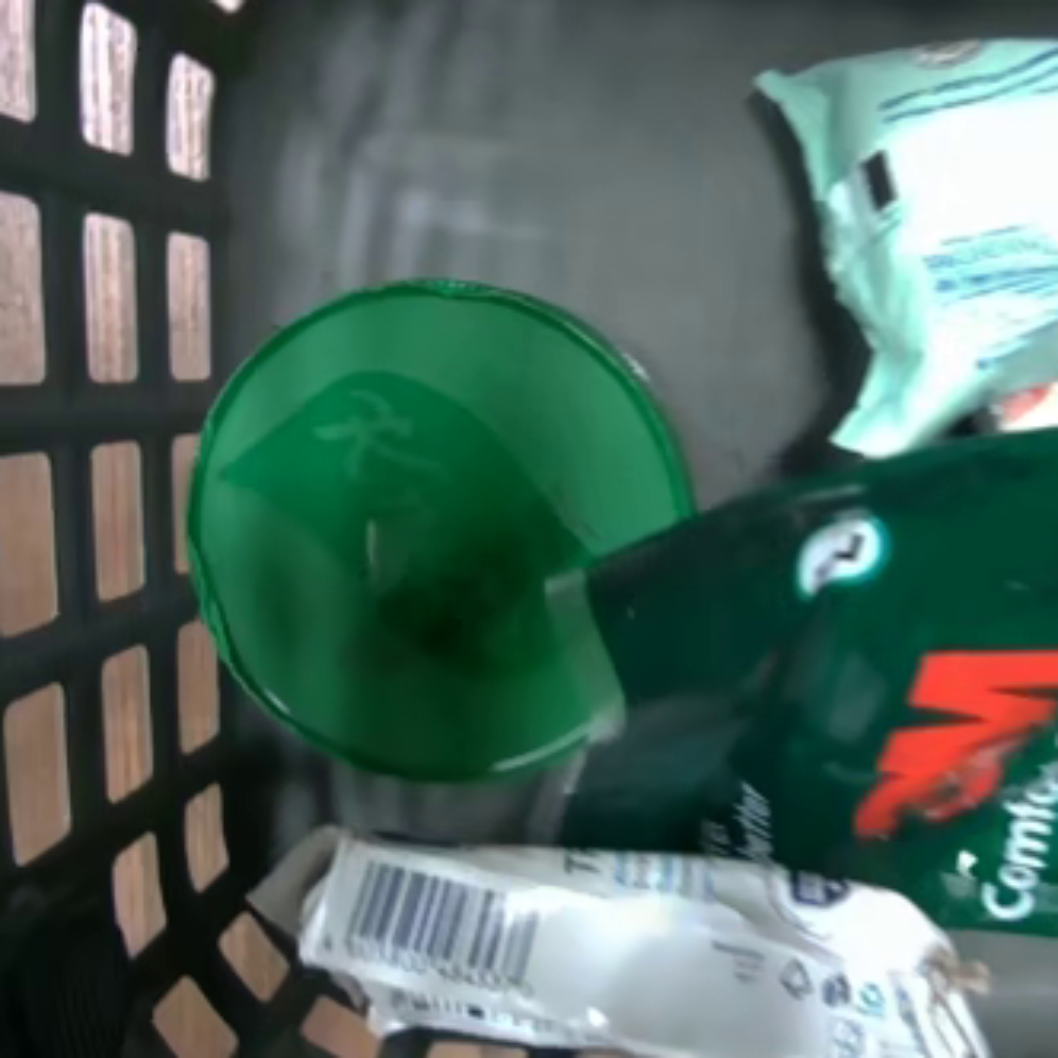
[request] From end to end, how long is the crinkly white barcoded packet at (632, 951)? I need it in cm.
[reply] Looks like 11.0cm.
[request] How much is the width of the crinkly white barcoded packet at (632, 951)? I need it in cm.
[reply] About 3.1cm, judging by the image.
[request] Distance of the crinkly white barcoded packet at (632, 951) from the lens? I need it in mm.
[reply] Approximately 166mm.
